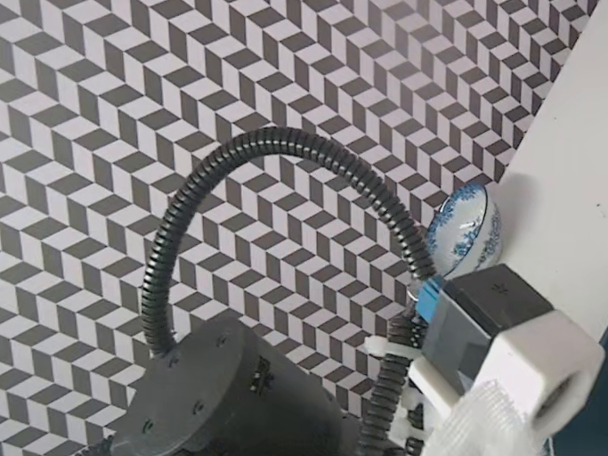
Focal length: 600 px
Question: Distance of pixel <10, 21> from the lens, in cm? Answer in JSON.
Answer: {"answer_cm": 62.5}

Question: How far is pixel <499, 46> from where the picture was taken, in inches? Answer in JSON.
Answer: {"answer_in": 28.3}

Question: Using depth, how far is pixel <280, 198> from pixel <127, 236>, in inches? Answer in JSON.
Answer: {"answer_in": 6.5}

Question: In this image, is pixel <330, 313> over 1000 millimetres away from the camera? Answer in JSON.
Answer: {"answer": false}

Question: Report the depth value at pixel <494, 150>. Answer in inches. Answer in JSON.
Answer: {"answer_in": 29.1}

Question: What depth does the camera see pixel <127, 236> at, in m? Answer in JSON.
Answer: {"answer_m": 0.684}

